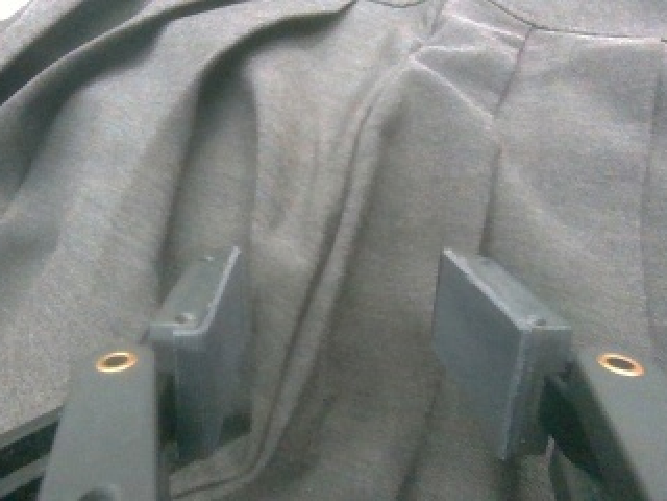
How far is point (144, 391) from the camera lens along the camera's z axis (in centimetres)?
6.3

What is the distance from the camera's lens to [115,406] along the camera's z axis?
0.060 m

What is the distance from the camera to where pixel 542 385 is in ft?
0.263

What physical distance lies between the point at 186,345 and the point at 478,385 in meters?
0.057

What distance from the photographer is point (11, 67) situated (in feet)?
0.595

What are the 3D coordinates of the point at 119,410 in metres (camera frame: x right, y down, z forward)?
(-0.029, 0.022, 0.059)

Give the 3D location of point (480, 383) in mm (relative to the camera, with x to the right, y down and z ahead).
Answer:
(28, 26, 90)

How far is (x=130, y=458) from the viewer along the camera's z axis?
52mm

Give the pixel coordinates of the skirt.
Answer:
[326,157]

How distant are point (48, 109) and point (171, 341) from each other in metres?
0.160

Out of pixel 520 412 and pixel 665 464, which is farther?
pixel 520 412

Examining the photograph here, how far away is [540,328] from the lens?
7.8 centimetres

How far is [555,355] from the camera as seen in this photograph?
79 mm

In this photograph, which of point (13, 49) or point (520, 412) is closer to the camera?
point (520, 412)

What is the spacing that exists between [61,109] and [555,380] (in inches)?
7.90

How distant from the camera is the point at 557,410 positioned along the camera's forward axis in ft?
0.252
